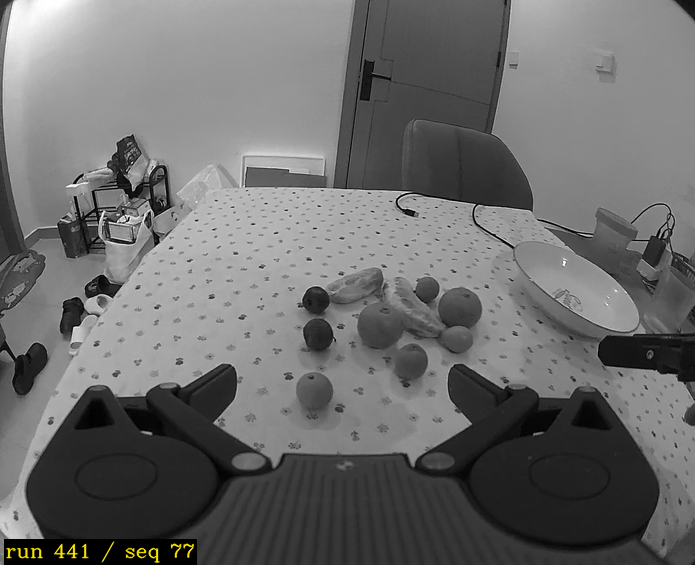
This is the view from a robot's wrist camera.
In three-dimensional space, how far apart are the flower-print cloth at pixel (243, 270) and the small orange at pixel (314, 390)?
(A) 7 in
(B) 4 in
(A) 7 in
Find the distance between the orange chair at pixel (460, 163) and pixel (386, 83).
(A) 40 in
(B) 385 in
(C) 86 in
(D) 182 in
(A) 40 in
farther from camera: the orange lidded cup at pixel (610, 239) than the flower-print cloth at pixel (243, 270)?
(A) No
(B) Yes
(B) Yes
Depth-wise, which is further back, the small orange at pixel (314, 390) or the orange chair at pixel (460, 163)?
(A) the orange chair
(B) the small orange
(A) the orange chair
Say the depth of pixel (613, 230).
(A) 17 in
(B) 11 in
(A) 17 in
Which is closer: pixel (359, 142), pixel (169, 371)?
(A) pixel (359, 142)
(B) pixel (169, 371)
(B) pixel (169, 371)
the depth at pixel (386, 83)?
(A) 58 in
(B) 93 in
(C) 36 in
(A) 58 in
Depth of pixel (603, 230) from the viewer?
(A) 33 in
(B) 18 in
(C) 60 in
(B) 18 in
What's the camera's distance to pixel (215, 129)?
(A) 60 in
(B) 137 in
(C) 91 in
(A) 60 in
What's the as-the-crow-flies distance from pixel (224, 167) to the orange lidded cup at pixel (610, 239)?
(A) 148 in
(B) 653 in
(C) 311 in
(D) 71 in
(D) 71 in
